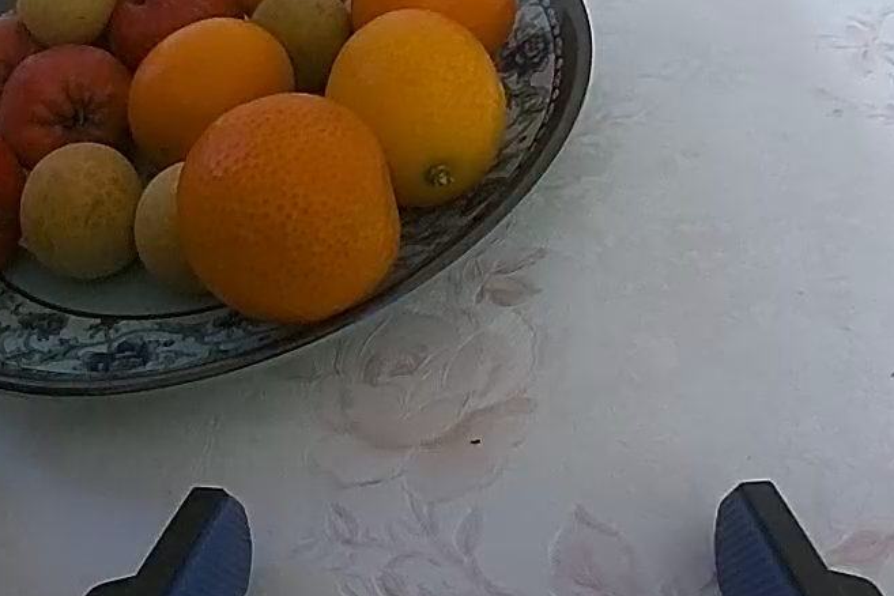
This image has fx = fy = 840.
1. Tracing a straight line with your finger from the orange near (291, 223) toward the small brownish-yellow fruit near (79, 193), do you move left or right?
left
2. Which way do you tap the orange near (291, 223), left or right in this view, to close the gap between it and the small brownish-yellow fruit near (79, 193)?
left
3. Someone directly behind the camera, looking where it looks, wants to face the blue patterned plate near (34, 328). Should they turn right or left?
left
